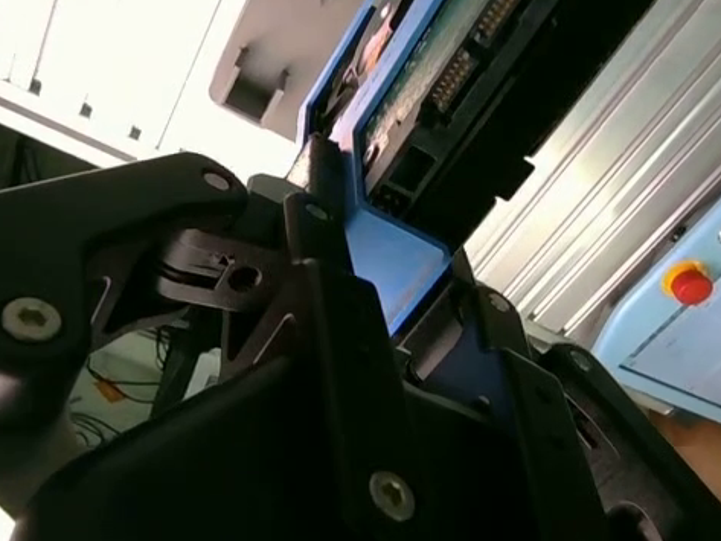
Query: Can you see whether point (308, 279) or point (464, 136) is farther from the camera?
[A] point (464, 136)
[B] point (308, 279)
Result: A
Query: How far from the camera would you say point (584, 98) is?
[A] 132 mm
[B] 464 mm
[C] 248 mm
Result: B
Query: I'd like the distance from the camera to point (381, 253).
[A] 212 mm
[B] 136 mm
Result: B
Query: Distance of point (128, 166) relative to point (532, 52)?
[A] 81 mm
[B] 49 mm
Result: A
